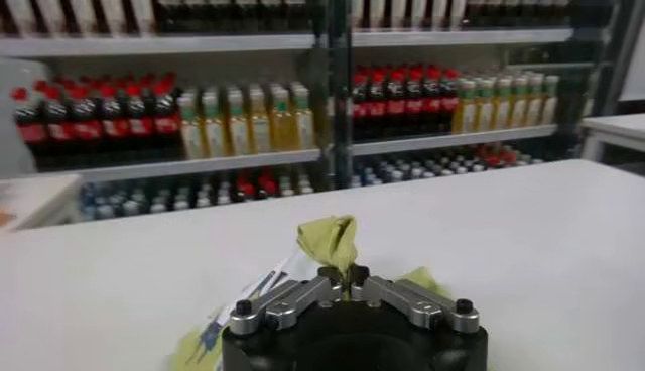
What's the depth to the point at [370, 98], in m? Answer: 1.153
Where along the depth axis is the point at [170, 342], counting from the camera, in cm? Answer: 33.9
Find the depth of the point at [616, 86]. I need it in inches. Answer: 85.7
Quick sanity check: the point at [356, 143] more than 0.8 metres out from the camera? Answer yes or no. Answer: Yes.
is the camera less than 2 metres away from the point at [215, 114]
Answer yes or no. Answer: Yes.
